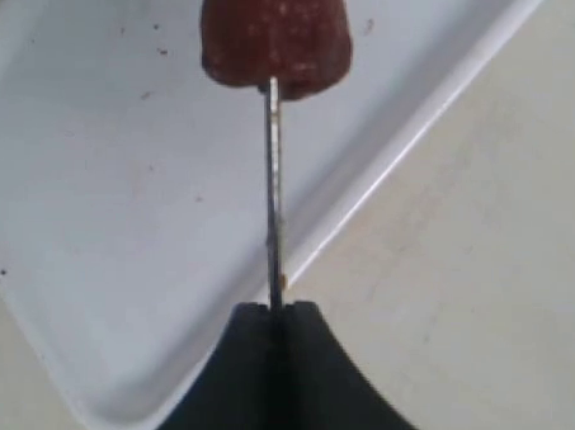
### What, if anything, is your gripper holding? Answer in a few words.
A thin metal rod

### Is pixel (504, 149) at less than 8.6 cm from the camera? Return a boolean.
False

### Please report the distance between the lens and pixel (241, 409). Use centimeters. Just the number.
8.3

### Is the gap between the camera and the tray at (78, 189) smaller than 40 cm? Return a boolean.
True

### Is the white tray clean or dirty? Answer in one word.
Dirty

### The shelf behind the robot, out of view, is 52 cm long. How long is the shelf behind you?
52 cm

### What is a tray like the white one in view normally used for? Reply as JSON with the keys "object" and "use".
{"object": "tray", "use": "holding or carrying items"}

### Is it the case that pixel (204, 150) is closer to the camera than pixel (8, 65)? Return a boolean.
True

